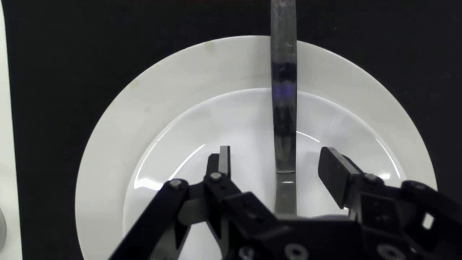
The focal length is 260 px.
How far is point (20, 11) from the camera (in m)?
0.184
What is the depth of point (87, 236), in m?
0.186
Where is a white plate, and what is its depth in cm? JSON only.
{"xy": [104, 159], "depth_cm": 17.9}
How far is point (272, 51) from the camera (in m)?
0.152
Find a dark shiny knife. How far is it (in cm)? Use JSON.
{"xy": [284, 108], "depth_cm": 15.6}
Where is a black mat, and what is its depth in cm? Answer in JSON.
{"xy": [47, 108], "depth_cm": 19.6}
